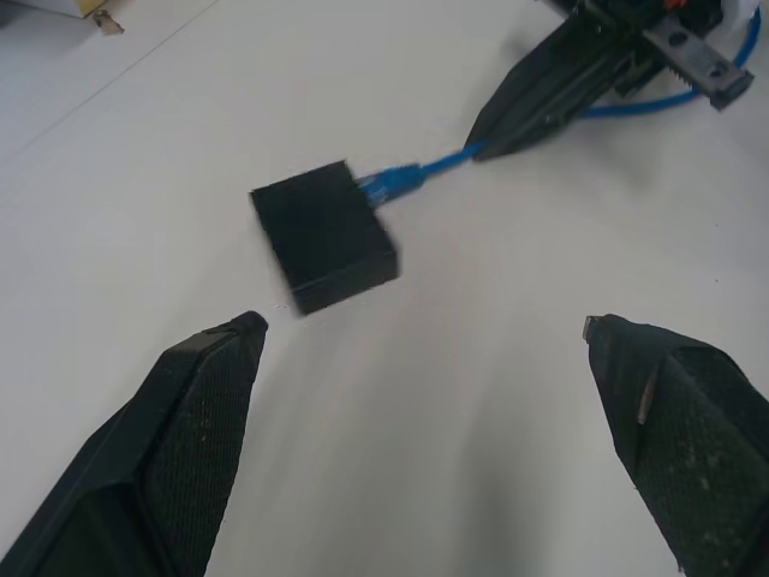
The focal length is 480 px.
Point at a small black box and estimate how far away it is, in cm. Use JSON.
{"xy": [334, 251], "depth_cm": 18.0}
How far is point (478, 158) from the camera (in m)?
0.219
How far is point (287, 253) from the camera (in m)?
0.180
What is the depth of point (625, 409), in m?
0.084
